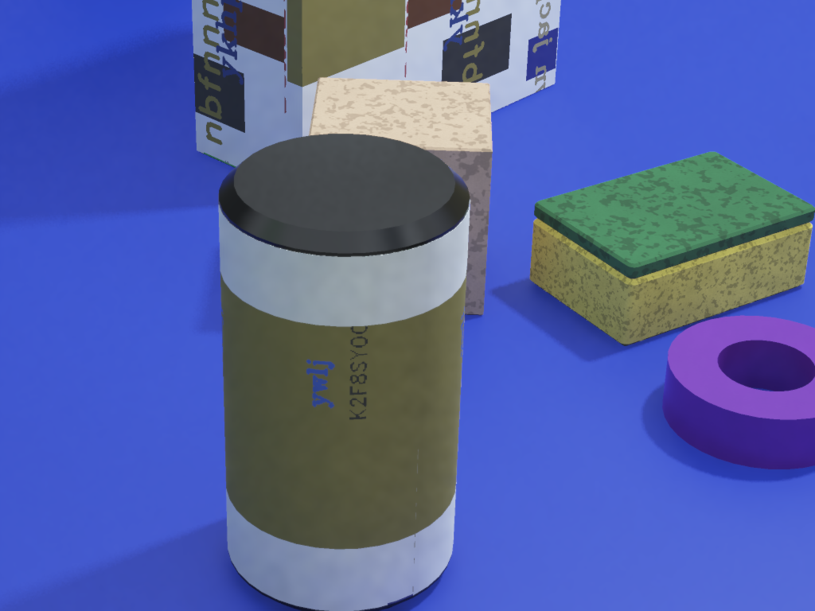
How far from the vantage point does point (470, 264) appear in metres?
0.657

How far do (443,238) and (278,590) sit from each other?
116 mm

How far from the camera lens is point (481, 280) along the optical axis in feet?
2.165

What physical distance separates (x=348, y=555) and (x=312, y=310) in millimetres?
77

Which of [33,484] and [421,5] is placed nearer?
[33,484]

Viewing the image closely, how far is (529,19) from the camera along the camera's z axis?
818 millimetres

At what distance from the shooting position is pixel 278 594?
517 millimetres

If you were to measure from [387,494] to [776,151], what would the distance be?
0.360 meters

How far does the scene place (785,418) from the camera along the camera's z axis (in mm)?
580

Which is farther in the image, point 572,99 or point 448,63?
point 572,99

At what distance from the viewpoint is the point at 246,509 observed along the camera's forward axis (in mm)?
512

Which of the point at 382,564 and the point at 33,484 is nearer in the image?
the point at 382,564

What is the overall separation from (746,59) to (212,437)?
40.1 centimetres

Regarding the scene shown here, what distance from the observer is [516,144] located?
795mm

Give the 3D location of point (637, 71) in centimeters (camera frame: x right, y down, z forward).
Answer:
(10.8, -10.9, 86.8)

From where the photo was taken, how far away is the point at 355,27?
731 millimetres

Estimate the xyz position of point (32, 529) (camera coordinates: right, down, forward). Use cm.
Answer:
(-11.2, 6.7, 55.1)
